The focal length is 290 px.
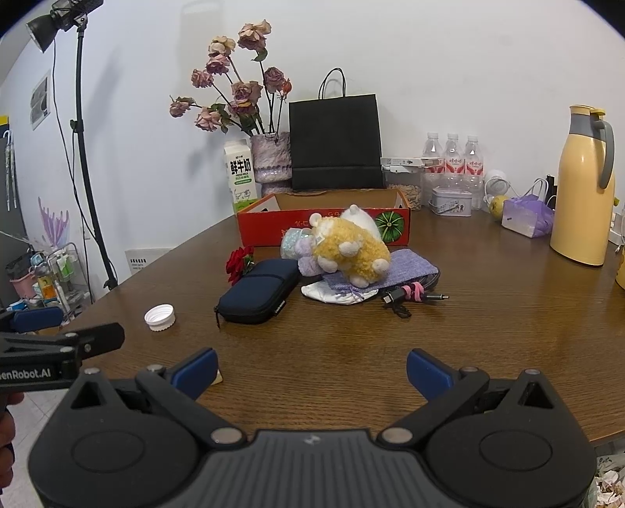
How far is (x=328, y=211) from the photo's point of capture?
505 mm

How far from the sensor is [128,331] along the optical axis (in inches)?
12.77

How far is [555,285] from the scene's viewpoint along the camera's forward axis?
33.2cm

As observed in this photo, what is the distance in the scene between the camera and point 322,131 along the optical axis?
71.7cm

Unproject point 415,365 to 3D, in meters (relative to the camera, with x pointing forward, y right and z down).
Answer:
(0.119, 0.045, 0.037)

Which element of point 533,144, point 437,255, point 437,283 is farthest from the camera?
point 533,144

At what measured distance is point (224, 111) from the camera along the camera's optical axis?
0.735 meters

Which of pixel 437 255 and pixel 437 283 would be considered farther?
pixel 437 255

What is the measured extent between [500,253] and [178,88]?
1160 millimetres

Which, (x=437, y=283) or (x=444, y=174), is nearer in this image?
(x=437, y=283)

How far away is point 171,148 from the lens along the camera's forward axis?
0.956 meters

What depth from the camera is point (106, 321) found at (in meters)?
0.352

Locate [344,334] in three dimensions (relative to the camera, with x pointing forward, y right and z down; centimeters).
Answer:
(29.8, 3.2, 5.4)

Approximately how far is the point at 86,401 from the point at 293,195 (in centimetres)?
71.7

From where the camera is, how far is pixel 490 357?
235 mm

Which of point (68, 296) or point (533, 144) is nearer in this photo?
point (533, 144)

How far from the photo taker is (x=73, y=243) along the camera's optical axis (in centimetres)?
136.1

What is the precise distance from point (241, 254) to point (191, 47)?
974mm

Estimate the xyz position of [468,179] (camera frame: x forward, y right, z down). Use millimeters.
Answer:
(712, 446, -293)

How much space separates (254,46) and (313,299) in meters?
0.592

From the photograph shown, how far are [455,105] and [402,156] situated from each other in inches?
9.52

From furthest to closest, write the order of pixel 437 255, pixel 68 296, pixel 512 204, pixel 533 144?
pixel 68 296 > pixel 533 144 > pixel 512 204 > pixel 437 255

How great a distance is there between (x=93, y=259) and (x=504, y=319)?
1.887 m
